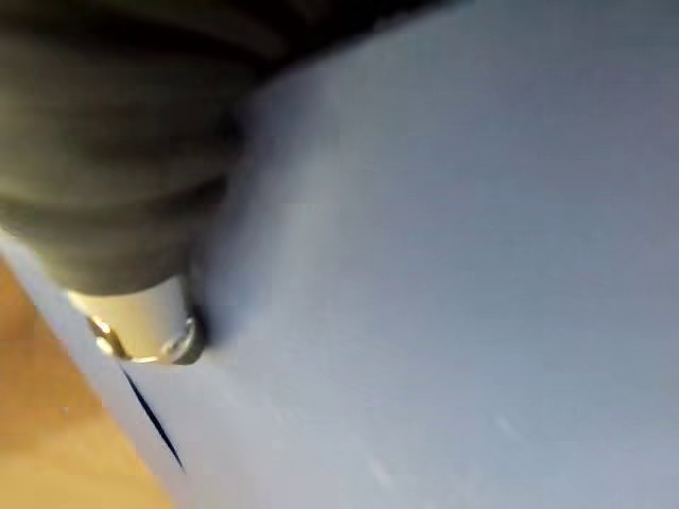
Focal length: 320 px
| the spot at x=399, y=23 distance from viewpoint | 6.8 cm |
